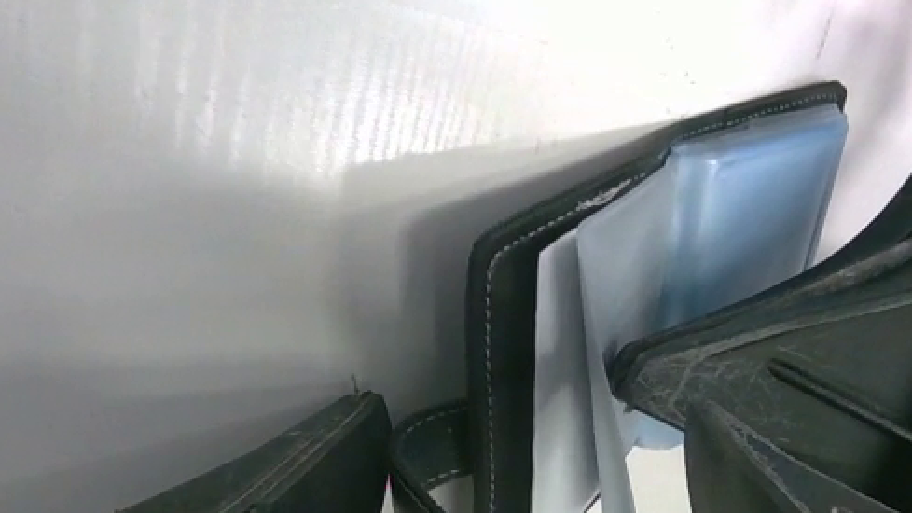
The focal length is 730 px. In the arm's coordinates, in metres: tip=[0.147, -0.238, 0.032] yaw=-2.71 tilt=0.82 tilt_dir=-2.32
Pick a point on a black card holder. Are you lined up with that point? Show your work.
Black card holder: at (476, 437)
Spot straight below the gripper: (508, 390)
Error right in the image ≈ -0.008 m
Error up in the image ≈ -0.010 m
Image right, in the arm's axes = (cos(yaw), sin(yaw)) = (cos(-2.71), sin(-2.71)) = (-0.908, -0.418)
Image up, in the arm's axes = (-sin(yaw), cos(yaw)) = (0.418, -0.908)
Move = error right × image right + error up × image up = -0.008 × (-0.908, -0.418) + (-0.010) × (0.418, -0.908) = (0.003, 0.012) m
New position = tip + move = (0.147, -0.238) + (0.003, 0.012) = (0.150, -0.226) m
Length of the move = √(0.003² + 0.012²) = 0.012 m
Lined up (within 0.02 m)? 0.012 < 0.02, so yes
